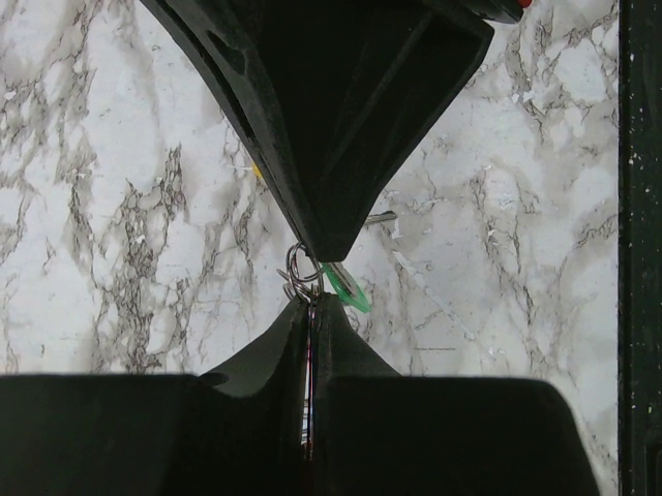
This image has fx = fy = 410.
estimated depth of point (x=18, y=136): 38.3 cm
nearest to cam (point (x=213, y=355)|point (x=29, y=45)): Point (x=213, y=355)
point (x=354, y=219) z-depth: 12.7 cm
point (x=597, y=172) depth estimate: 32.8 cm
distance camera to point (x=622, y=183): 32.5 cm
point (x=108, y=315) distance to camera: 34.8 cm
